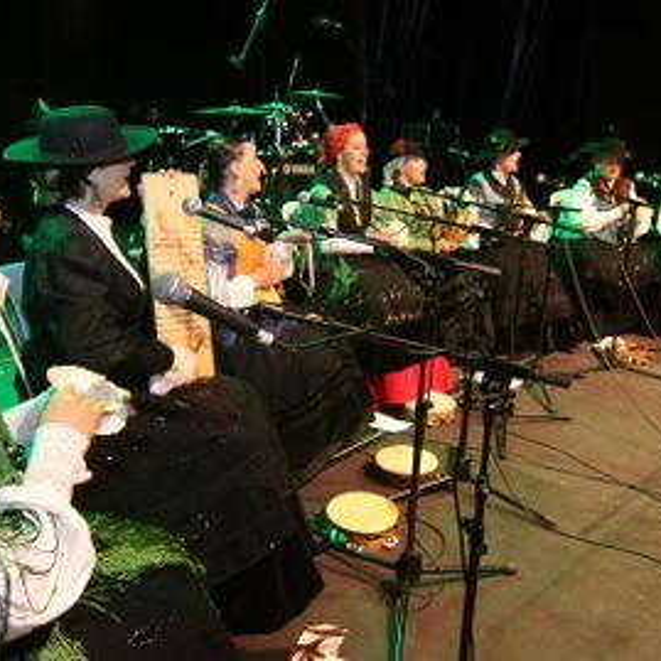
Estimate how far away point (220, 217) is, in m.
2.08
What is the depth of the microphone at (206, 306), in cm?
162.5
